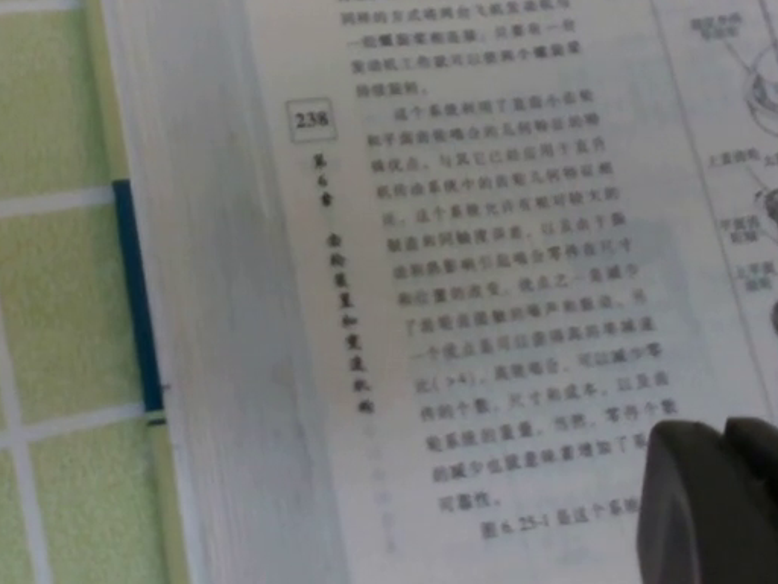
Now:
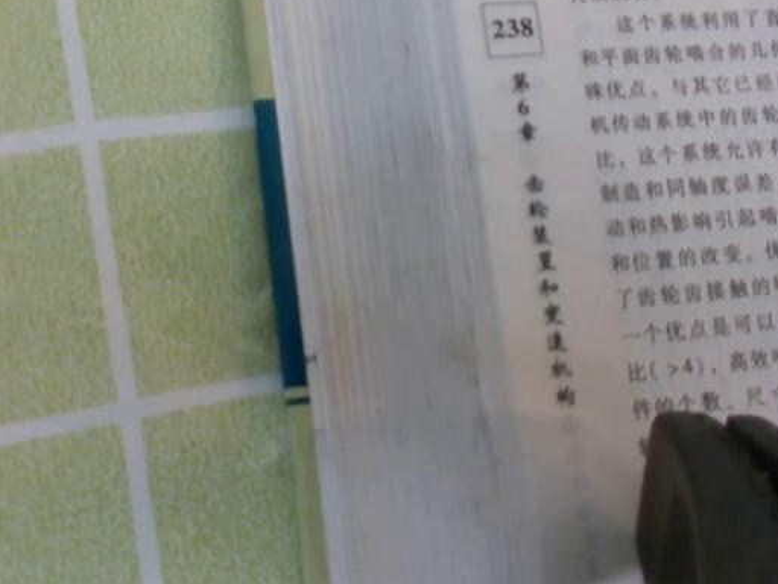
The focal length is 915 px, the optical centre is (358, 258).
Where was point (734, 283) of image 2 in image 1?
[495, 312]
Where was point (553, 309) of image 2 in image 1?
[353, 338]
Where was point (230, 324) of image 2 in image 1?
[99, 363]
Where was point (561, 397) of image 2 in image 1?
[362, 407]
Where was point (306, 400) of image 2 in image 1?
[163, 421]
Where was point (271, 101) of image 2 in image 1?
[126, 181]
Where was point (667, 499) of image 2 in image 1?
on the gripper
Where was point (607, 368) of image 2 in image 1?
[394, 380]
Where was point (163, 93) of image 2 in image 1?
[38, 178]
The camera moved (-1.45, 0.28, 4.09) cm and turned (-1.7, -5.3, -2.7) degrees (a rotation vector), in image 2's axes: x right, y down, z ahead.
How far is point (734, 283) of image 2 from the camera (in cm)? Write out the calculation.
Same point in image 1: (495, 312)
Lens distortion: small
Without the rotation = (495, 312) rotated by (1.7, 5.3, 2.7) degrees = (581, 294)
Parallax in x = 581 - 734 = -153 px
Pixels from centre = 581 - 358 = 223 px
Depth = (focal length × move right - pixels from centre × move ahead) / parallax = (915 × (-1.45) - 223 × 4.09) / (-153) = (-1326.75 - 912.07) / (-153) = -2238.82 / (-153) = 14.6 cm
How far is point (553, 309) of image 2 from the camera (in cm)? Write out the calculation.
Same point in image 1: (353, 338)
Lens distortion: small
Without the rotation = (353, 338) rotated by (1.7, 5.3, 2.7) degrees = (435, 313)
Parallax in x = 435 - 553 = -118 px
Pixels from centre = 435 - 358 = 77 px
Depth = (focal length × move right - pixels from centre × move ahead) / parallax = (915 × (-1.45) - 77 × 4.09) / (-118) = (-1326.75 - 314.93) / (-118) = -1641.68 / (-118) = 13.9 cm
